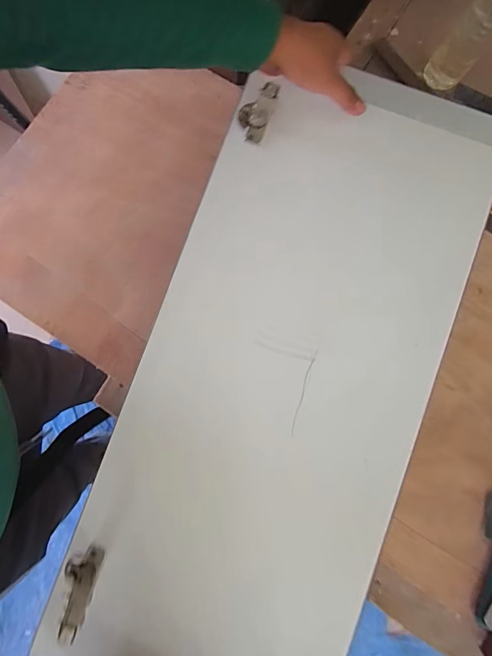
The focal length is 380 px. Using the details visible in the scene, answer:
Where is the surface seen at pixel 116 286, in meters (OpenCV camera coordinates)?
(-0.182, -0.064, 0.508)

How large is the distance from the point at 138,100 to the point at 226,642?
0.69m

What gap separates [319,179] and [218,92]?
9.59 inches

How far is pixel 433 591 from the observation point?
533 millimetres

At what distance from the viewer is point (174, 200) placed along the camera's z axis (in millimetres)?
516

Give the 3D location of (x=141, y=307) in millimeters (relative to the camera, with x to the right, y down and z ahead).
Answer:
(-145, -35, 504)

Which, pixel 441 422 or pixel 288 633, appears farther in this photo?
pixel 441 422

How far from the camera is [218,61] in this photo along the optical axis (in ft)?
1.04

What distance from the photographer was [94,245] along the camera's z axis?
1.688 ft

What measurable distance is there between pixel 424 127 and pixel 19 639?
1601mm

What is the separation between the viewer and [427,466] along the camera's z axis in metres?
0.54

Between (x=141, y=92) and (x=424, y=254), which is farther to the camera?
(x=141, y=92)

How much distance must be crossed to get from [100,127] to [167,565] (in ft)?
1.91

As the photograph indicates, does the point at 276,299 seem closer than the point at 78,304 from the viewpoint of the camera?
Yes

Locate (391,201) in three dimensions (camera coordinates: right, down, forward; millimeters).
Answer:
(169, -154, 434)

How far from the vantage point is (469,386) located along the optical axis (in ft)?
1.76

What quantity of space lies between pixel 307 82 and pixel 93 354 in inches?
16.66

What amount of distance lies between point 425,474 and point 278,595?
23.3 cm

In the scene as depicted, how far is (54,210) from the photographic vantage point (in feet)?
1.71

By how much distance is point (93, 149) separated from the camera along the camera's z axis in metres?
0.52

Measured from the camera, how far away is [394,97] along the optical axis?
1.390 feet
